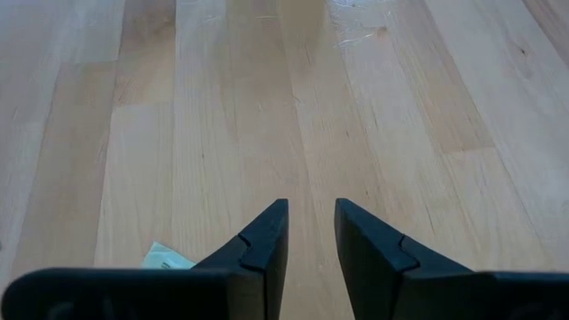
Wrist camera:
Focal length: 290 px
The spot at (327, 222) sits 7in from the camera.
The spot at (101, 114) appears at a camera distance of 9in.
From the viewpoint of this photo, the spot at (367, 150) is 8in away.
